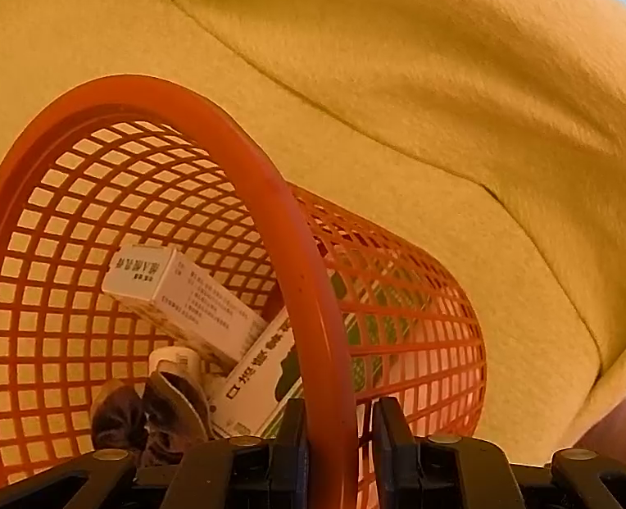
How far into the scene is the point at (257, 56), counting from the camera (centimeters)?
34.4 centimeters
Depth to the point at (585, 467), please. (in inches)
3.1 inches
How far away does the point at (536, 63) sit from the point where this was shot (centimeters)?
22.3 centimeters
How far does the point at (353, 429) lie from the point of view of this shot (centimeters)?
10.6 centimeters
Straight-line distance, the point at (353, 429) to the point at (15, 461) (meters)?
0.155 meters
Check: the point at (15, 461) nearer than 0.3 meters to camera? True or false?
True
